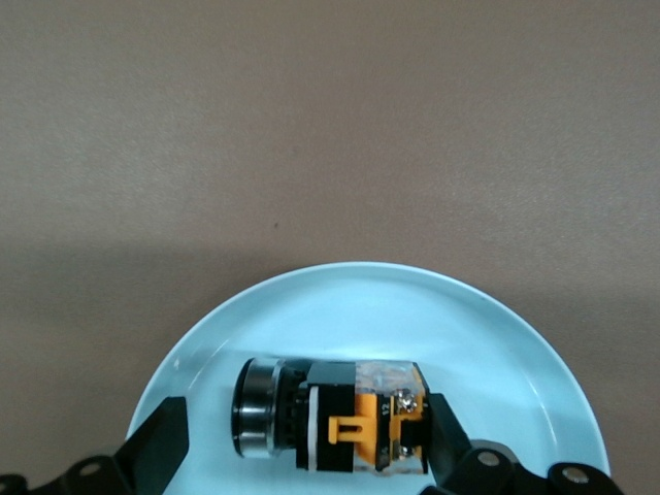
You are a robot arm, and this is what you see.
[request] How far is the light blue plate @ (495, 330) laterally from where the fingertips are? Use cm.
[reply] Right by 7.3 cm.
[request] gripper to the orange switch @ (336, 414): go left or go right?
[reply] Right.
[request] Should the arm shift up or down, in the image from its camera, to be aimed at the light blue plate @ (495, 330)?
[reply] Up.
